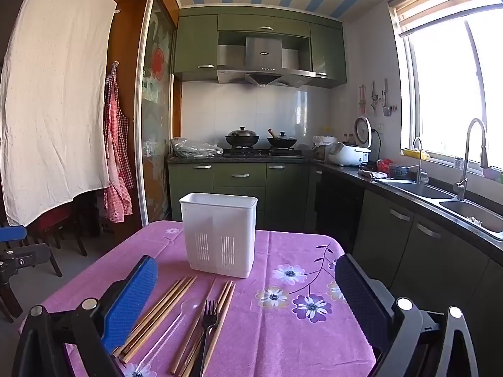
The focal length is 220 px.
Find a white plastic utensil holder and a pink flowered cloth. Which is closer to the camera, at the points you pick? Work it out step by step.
White plastic utensil holder: at (219, 235), depth ≈ 39.9 cm
Pink flowered cloth: at (280, 353), depth ≈ 24.6 cm
Depths: 24.6 < 39.9
Closer: pink flowered cloth
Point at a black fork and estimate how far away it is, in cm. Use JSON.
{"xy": [206, 333], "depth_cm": 27.5}
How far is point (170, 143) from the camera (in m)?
1.915
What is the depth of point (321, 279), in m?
0.409
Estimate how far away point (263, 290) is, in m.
0.387
